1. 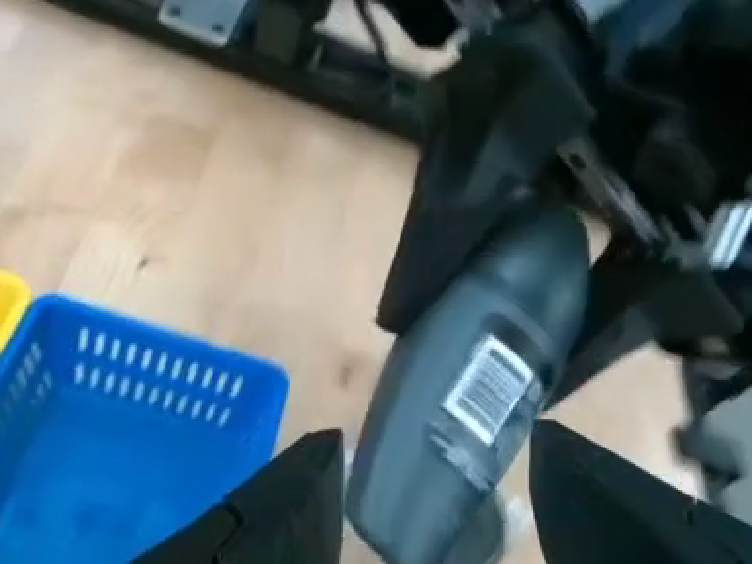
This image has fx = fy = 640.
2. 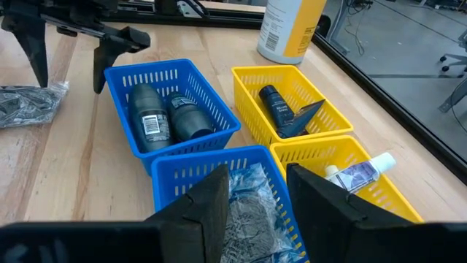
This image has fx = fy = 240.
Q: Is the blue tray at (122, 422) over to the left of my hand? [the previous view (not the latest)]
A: Yes
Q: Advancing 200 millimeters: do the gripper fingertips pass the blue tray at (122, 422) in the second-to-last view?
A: Yes
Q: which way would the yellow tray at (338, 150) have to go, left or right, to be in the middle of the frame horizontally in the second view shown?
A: left
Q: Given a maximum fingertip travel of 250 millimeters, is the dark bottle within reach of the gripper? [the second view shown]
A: Yes
